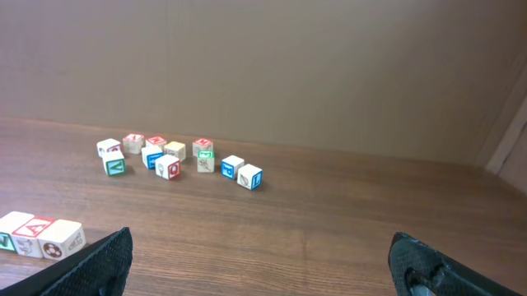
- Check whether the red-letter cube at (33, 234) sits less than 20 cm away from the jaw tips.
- Nope.
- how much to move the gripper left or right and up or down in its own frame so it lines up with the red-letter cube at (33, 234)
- Left by 25.0 cm, down by 13.6 cm.
